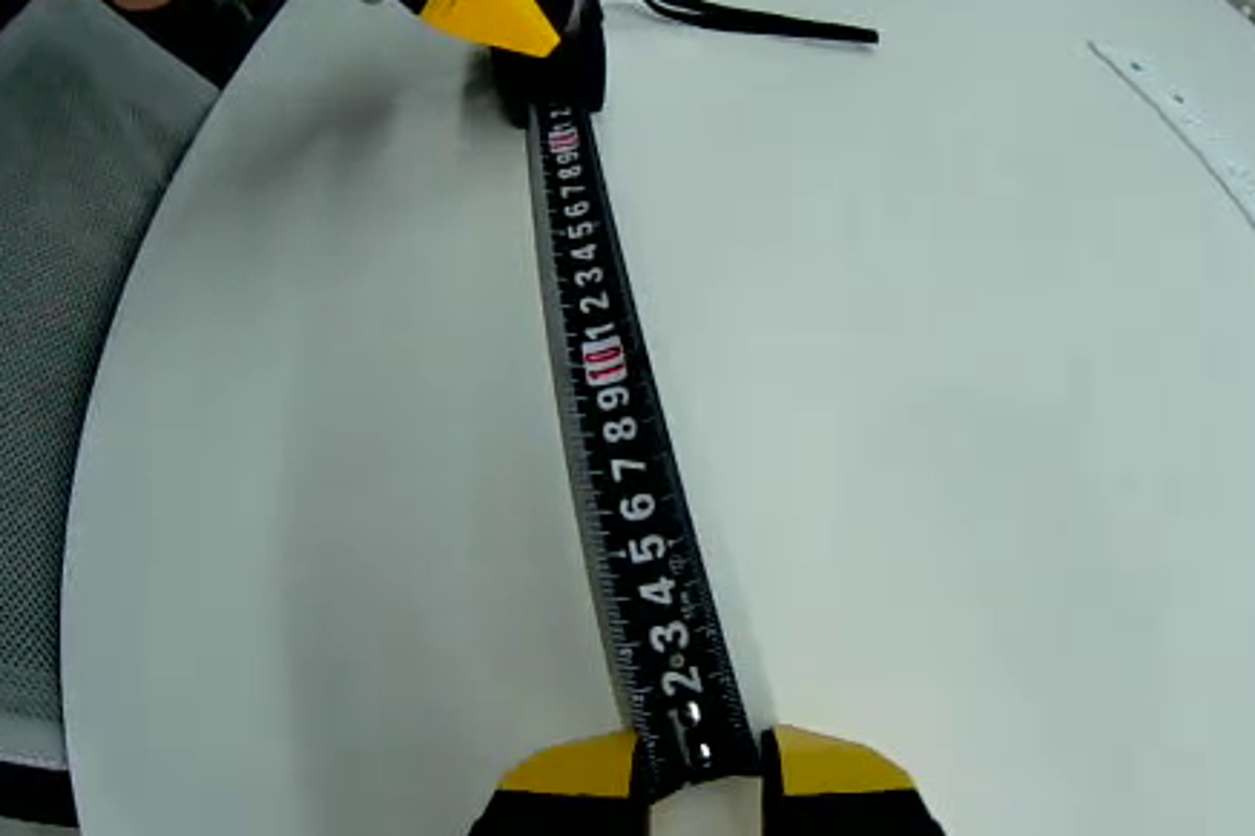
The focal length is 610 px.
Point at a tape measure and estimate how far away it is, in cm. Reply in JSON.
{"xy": [659, 624], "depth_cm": 11.6}
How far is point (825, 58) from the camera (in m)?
0.238
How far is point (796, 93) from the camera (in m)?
0.224
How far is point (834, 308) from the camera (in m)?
0.177
